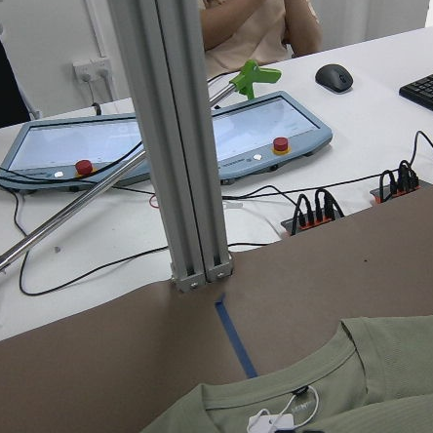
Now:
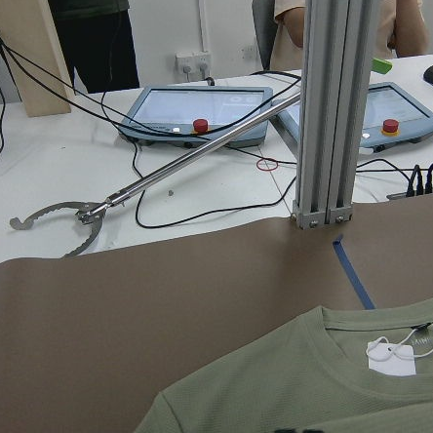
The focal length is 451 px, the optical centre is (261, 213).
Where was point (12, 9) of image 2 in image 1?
out of view
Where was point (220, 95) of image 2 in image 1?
[106, 125]
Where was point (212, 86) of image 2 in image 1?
[97, 115]
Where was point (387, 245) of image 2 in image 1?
[270, 297]
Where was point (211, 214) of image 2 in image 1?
[102, 269]
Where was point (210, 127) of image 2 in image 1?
[95, 167]
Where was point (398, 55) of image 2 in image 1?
[293, 51]
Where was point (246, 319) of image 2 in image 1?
[124, 413]
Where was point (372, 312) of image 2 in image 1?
[253, 381]
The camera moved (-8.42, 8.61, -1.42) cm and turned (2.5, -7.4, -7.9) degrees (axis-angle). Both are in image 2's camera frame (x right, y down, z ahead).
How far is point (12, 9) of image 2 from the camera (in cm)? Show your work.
Match in image 1: out of view, so can't triangulate
Depth ~ 85.2 cm
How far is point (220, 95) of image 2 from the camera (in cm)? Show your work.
Match in image 1: (106, 125)
Lens distortion: small
With the camera's turn undone = (106, 125) rotated by (-2.5, 7.4, 7.9) degrees = (181, 132)
Shift in x = 181 - 220 = -39 px
Pixels from centre = 181 - 261 = -80 px
Depth = (focal length * move right - pixels from centre * move ahead) / shift = (451 * (-8.42) - (-80) * (-1.42)) / (-39) = (-3797.42 - 113.6) / (-39) = -3911.02 / (-39) = 100.3 cm
